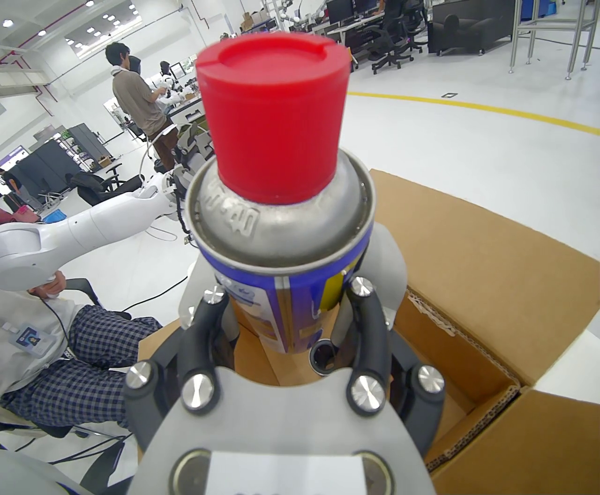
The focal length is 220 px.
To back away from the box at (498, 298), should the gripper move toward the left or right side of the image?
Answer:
Left.
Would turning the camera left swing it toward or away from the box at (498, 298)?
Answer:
Away from.
